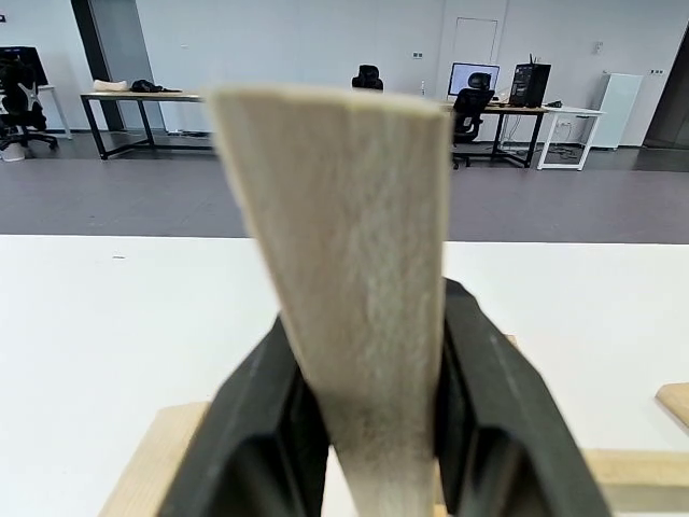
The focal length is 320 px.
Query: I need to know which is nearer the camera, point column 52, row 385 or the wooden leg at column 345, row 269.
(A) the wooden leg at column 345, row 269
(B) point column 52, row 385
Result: A
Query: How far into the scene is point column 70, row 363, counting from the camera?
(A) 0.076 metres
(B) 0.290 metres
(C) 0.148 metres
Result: B
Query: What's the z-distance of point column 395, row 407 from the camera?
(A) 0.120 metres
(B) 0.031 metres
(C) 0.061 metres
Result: C
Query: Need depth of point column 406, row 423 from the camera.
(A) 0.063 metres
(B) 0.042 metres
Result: A
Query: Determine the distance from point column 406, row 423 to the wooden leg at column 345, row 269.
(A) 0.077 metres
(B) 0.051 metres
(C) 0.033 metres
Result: C
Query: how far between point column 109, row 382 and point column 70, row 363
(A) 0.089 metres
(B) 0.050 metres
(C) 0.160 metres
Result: B
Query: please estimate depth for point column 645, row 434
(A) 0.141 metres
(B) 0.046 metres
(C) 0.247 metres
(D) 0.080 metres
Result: C
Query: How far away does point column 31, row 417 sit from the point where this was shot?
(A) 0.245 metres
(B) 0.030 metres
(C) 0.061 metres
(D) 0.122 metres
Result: A
